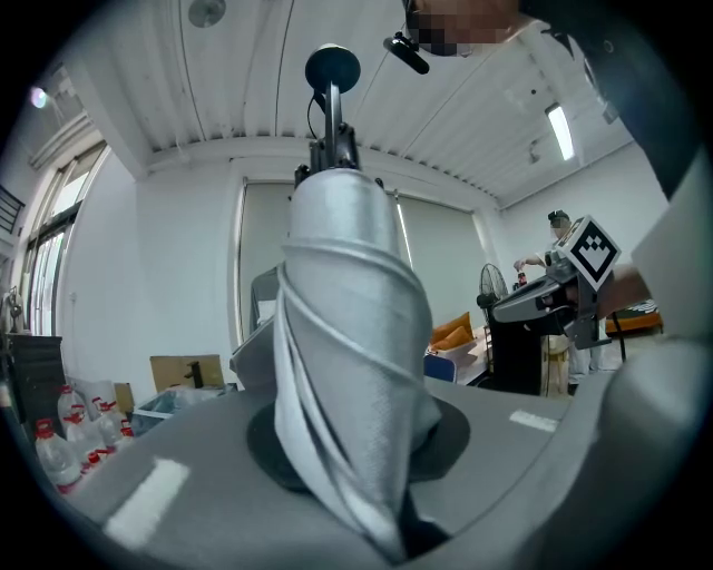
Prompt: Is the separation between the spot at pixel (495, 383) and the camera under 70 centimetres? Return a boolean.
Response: False

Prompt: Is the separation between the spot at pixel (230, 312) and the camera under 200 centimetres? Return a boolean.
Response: True

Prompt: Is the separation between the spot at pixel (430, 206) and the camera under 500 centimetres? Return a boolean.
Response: True

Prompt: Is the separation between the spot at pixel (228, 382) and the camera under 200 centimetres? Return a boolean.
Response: True

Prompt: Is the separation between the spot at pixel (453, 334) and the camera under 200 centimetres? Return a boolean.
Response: True

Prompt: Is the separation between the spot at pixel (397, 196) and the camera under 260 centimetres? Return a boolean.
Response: True

